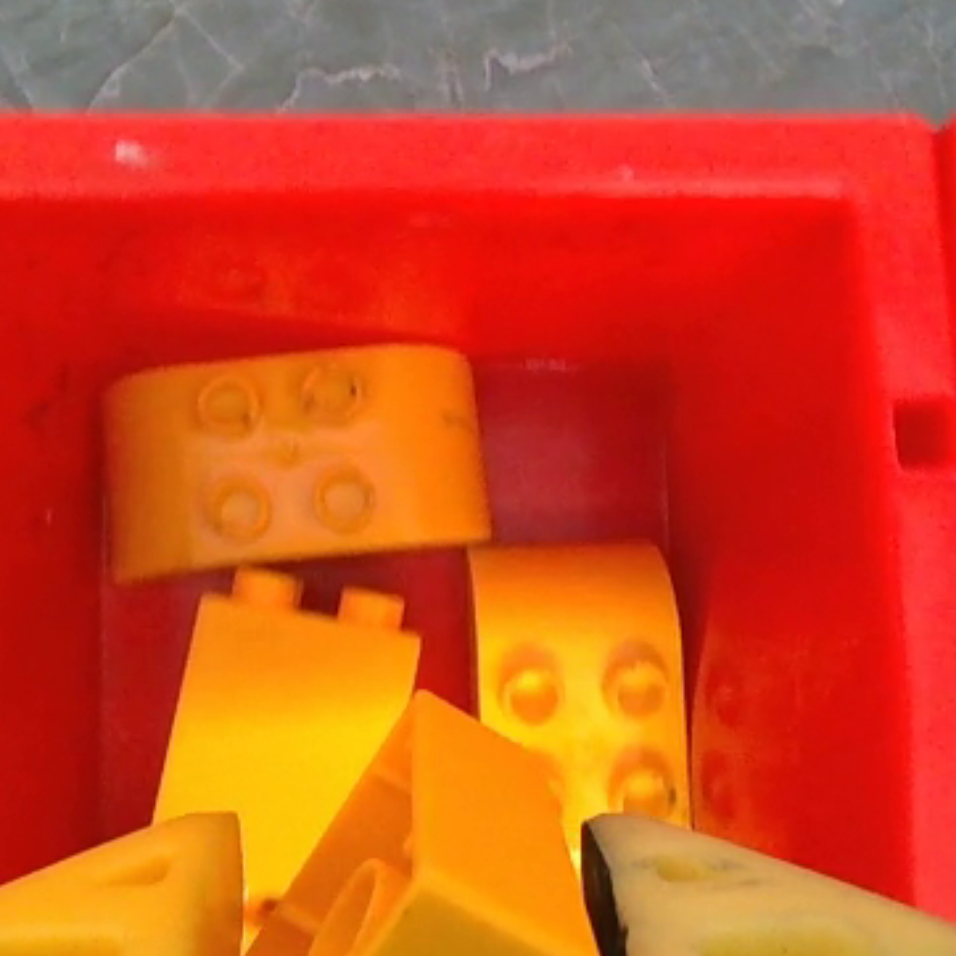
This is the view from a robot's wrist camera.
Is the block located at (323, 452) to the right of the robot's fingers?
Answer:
no
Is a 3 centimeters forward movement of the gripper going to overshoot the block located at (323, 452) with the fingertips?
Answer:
no
